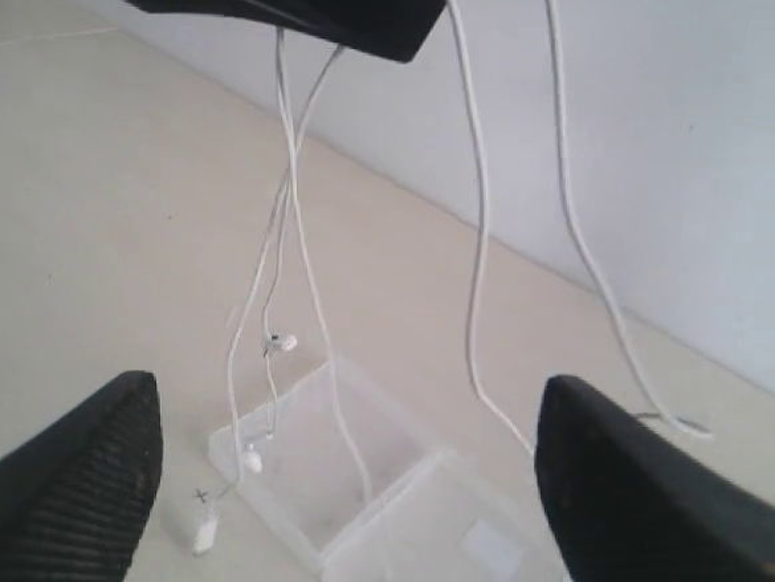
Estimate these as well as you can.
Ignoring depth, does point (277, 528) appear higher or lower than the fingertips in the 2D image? Lower.
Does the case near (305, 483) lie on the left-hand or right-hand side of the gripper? Left.
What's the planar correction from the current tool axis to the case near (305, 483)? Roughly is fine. Left 2 cm, then down 20 cm.
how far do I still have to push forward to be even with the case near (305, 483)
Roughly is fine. Approx. 21 cm.
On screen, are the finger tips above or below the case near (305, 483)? Above.
